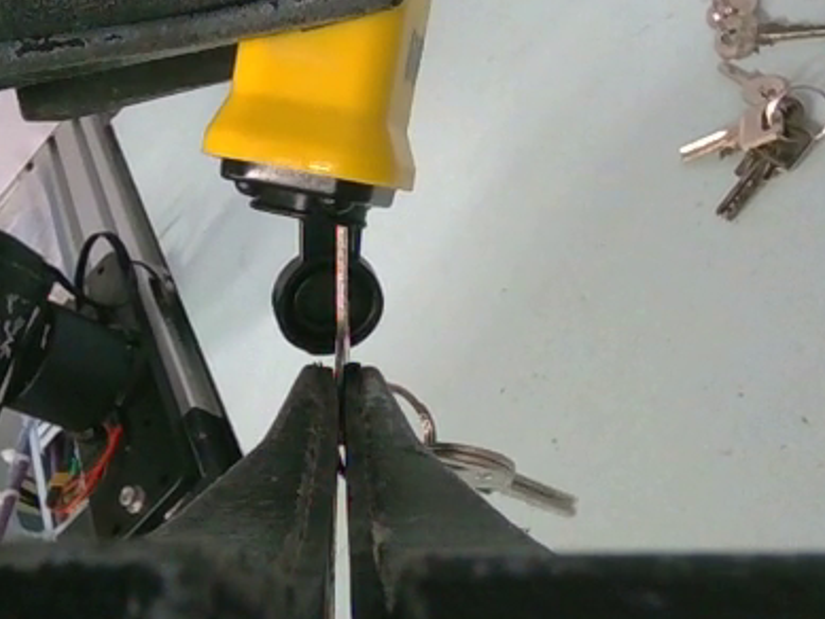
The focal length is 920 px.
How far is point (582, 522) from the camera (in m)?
0.315
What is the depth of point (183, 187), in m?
0.584
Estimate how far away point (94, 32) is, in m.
0.115
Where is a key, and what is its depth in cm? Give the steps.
Location: (773, 157)
Edges: (726, 219), (803, 120)
Size in the image = √((803 - 726)² + (219 - 120)²) = 125 px
Physical size ≈ 4.3 cm
Distance from the camera = focal length · physical size / size in the image = 920 · 4.3 / 125 = 31.6 cm
